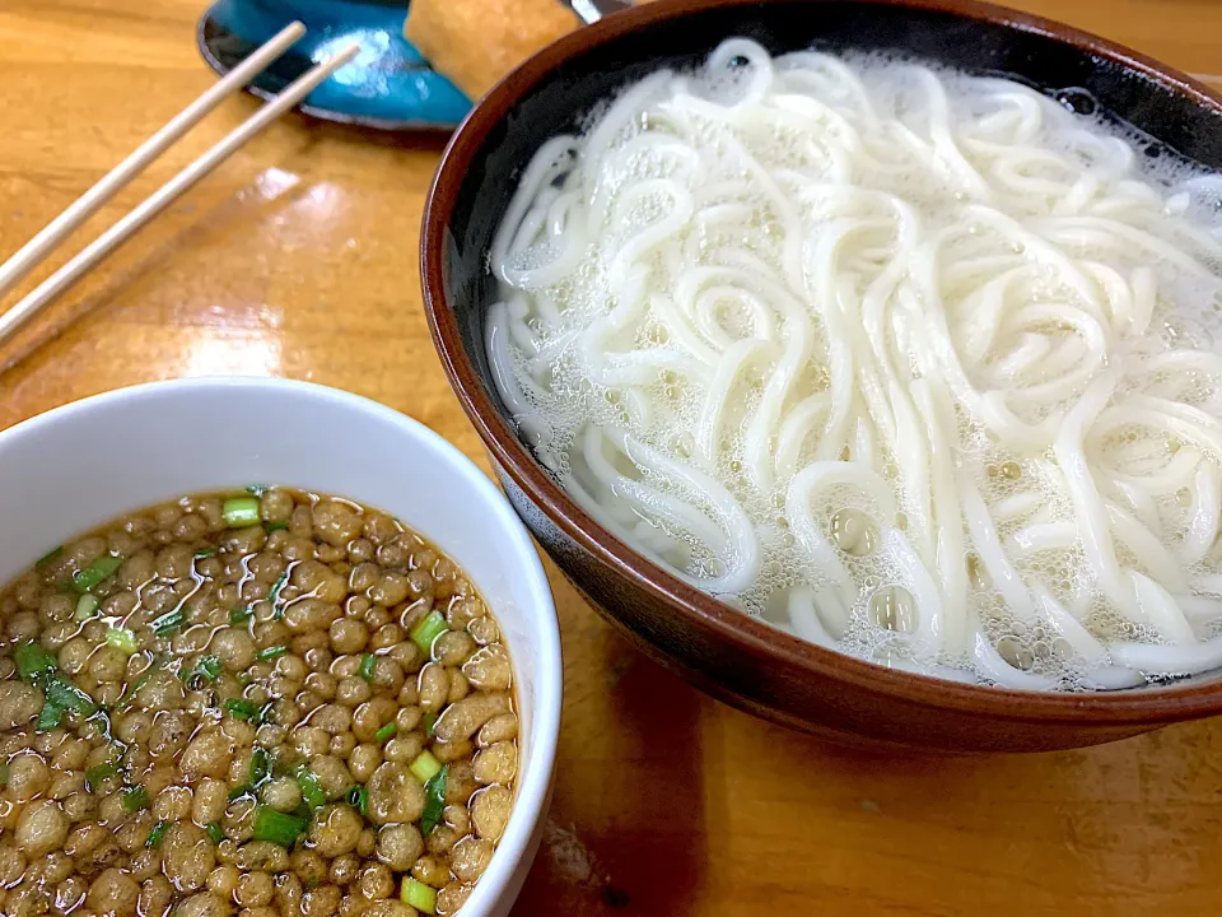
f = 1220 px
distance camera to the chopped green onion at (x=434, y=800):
0.209 m
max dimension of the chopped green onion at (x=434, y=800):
0.012 m
